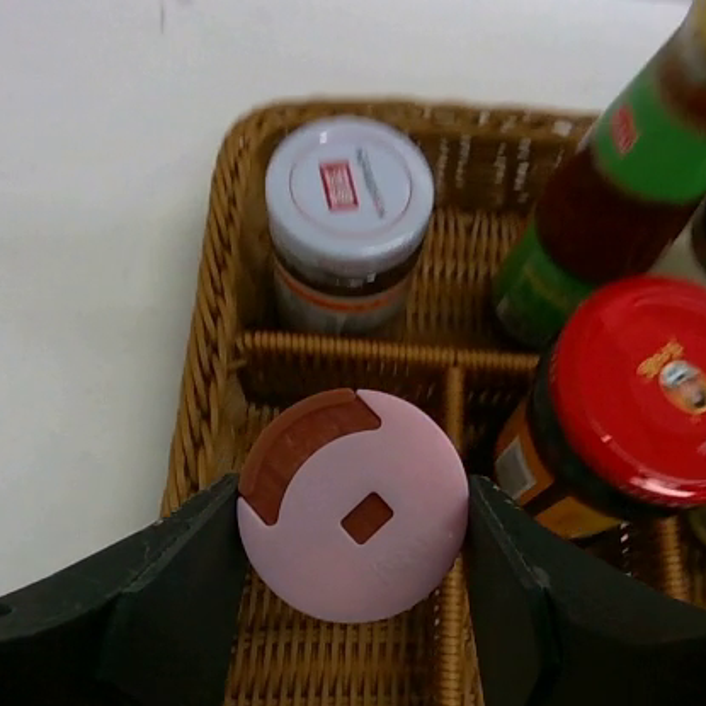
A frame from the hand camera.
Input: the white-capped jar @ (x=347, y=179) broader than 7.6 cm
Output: no
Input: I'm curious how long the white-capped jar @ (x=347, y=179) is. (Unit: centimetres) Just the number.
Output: 8.2
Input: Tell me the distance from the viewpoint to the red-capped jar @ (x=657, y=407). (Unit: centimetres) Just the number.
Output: 17.7
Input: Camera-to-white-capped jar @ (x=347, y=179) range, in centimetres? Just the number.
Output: 24.1
